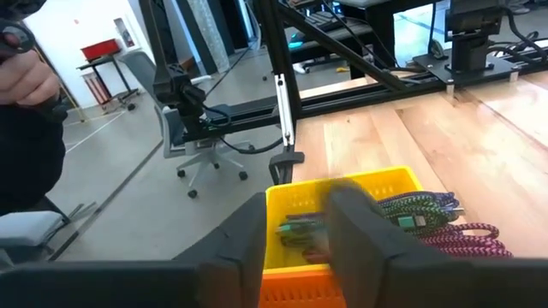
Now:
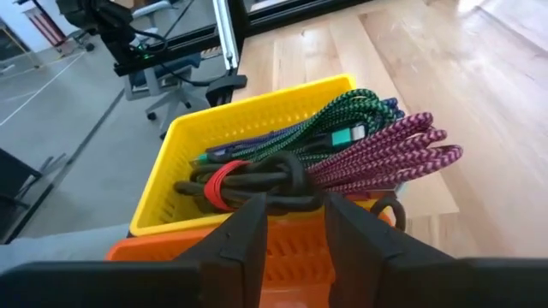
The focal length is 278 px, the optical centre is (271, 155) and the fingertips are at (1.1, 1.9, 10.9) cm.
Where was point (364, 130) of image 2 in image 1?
[424, 219]
